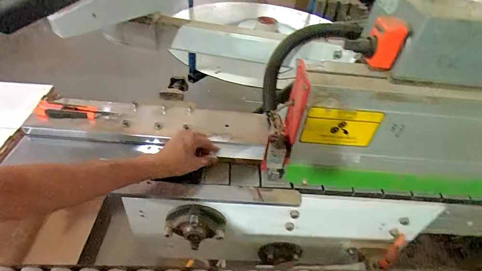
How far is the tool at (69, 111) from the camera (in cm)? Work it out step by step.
Opposite edges: (34, 108), (96, 116)
Actual size across the line of sight ~ 13.7 cm
Size in the image = sqrt((96 - 34)**2 + (116 - 108)**2) = 63 px
Focal length ~ 280 px
Distance from the camera = focal length * actual size / size in the image = 280 * 13.7 / 63 = 60.9 cm
